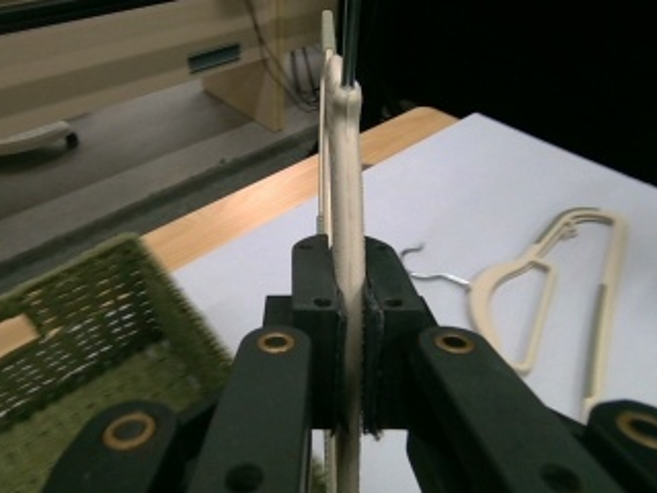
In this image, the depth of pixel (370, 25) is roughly 146.3 cm.
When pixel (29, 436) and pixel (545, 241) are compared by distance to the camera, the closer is pixel (29, 436).
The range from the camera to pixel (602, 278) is 49.4 cm.
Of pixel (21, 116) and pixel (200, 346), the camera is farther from pixel (21, 116).
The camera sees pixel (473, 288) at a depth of 46.9 cm.
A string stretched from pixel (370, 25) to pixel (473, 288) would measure 125.4 cm.
